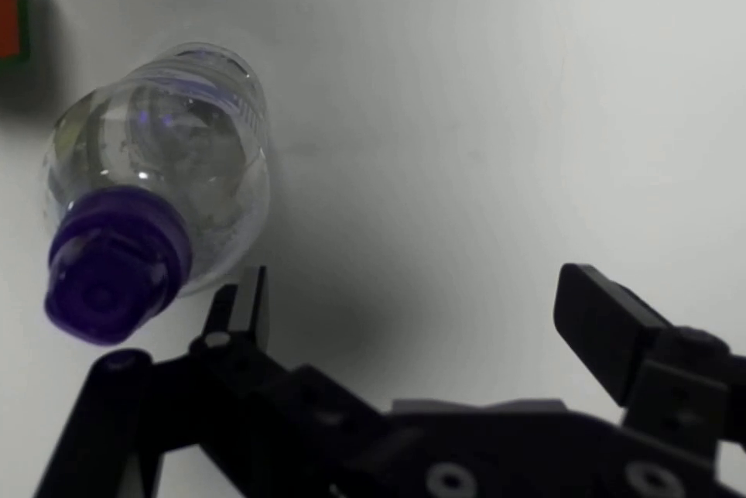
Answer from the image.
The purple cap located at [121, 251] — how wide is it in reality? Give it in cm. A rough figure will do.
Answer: 3 centimetres
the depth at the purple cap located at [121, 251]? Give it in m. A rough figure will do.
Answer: 0.11 metres
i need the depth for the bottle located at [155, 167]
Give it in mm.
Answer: 149 millimetres
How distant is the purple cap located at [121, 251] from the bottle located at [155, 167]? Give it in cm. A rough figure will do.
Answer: 4 centimetres
